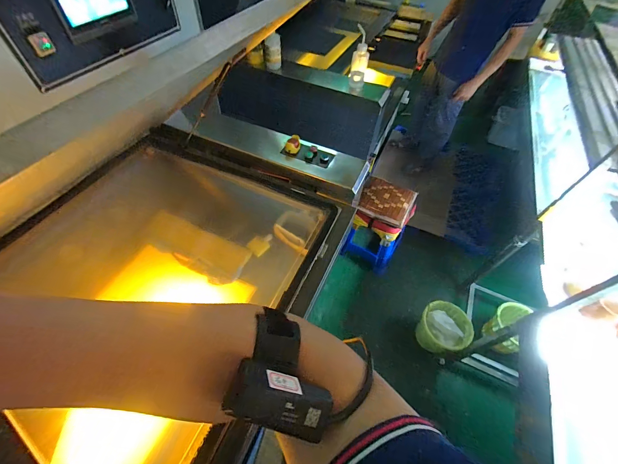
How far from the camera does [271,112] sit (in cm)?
166.5

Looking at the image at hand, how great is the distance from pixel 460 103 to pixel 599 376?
1637mm

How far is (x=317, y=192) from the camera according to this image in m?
1.01

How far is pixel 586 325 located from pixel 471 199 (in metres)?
1.29

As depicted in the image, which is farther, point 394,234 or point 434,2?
point 434,2

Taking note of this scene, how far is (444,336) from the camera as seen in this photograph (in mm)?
1566

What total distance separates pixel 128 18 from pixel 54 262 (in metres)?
0.78

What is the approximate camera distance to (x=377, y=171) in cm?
265.4

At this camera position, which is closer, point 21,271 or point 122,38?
point 122,38

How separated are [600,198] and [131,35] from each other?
168.4 centimetres

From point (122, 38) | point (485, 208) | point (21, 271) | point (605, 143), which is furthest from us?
point (485, 208)

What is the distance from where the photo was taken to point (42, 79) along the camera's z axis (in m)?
0.59

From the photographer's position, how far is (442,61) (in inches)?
73.26

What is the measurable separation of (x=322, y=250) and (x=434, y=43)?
6.220 ft

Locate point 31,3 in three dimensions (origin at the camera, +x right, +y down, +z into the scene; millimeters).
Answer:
(-534, -439, 535)

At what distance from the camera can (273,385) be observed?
6.89 inches

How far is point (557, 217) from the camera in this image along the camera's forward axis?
1228 mm

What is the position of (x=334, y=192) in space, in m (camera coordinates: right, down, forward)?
(0.089, -0.142, 0.986)

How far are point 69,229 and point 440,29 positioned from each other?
93.46 inches

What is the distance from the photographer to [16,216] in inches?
31.51

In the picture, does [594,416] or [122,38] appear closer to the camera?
[122,38]

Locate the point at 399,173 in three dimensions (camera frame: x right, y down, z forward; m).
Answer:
(0.843, -0.547, 2.595)

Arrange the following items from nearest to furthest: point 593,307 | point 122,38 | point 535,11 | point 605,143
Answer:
1. point 122,38
2. point 593,307
3. point 605,143
4. point 535,11
